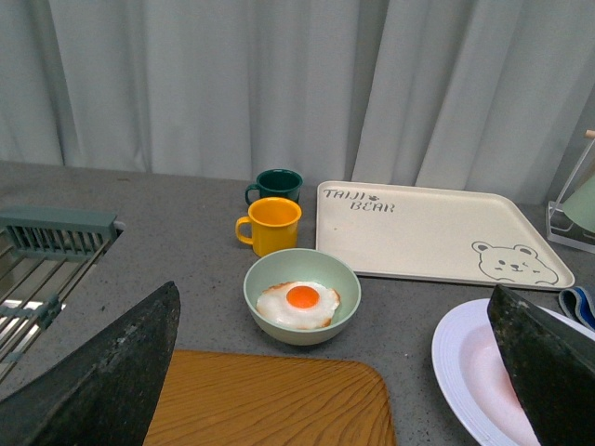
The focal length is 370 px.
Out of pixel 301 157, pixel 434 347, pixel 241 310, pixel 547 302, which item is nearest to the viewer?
pixel 434 347

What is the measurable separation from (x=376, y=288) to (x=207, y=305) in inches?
8.96

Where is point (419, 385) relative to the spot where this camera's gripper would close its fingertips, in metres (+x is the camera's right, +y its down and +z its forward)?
(0.118, 0.146, 0.285)

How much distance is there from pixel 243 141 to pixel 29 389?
679mm

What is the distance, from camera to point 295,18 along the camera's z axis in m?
0.588

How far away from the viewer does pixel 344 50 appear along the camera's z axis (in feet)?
1.971

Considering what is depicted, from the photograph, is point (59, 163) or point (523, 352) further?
point (59, 163)

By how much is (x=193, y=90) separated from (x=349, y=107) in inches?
10.97

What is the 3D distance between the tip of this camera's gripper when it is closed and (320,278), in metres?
0.382

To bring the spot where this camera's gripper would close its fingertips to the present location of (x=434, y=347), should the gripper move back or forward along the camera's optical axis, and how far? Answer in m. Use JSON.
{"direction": "forward", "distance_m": 0.292}

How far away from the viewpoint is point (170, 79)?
2.145 ft

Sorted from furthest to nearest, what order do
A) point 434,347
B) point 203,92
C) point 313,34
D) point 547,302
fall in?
point 203,92, point 313,34, point 547,302, point 434,347

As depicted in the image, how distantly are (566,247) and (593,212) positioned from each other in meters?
0.079

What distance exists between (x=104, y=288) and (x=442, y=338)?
16.61 inches

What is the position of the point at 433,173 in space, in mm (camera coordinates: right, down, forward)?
(265, -107, 717)

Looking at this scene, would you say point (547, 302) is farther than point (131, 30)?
No

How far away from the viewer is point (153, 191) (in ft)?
2.329

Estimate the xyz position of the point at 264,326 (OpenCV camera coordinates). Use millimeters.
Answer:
(-34, 102, 386)

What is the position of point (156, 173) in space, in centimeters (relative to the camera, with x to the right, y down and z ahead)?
(-29.3, -11.5, 77.3)

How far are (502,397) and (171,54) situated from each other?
2.235 ft

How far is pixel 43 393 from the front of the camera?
0.061 meters

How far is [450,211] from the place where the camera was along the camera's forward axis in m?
0.696

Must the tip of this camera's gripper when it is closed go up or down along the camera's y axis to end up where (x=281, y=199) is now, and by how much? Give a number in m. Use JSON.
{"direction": "up", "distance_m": 0.062}

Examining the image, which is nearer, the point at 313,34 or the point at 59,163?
the point at 313,34

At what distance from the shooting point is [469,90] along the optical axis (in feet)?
2.022

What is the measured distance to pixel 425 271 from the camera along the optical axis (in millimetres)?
543

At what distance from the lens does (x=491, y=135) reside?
2.210 ft
